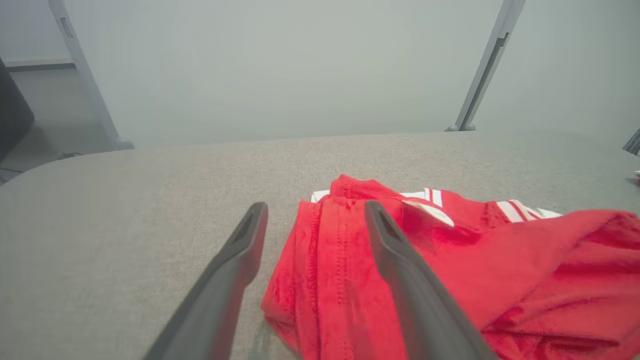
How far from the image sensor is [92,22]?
45.2 centimetres

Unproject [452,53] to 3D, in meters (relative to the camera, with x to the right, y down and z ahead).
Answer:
(0.345, -0.313, 0.630)

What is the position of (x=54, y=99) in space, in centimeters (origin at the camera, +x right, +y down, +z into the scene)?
(-170.2, -48.7, 151.3)

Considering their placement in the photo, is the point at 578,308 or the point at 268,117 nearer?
the point at 578,308

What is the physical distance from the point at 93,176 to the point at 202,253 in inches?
8.05

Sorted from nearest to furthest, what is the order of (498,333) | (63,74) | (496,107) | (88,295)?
1. (498,333)
2. (88,295)
3. (496,107)
4. (63,74)

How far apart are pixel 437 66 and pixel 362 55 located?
8.44 inches

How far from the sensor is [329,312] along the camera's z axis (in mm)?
133

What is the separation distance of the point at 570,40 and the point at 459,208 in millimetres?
818

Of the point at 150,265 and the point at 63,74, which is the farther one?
the point at 63,74

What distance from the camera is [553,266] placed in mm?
142

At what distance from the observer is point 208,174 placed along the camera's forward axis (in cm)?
29.2

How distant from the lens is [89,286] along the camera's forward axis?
176mm

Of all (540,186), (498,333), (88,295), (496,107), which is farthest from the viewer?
(496,107)

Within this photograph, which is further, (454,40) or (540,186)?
(454,40)

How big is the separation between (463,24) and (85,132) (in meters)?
1.724

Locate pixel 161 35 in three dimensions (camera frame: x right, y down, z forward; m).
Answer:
(-0.316, -0.282, 0.489)

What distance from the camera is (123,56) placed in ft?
1.644

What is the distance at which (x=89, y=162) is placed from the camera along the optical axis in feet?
1.039

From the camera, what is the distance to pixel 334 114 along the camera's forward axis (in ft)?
2.216

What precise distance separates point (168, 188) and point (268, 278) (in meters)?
0.162

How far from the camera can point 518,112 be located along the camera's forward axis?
79.6 cm

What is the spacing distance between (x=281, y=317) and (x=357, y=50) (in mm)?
588
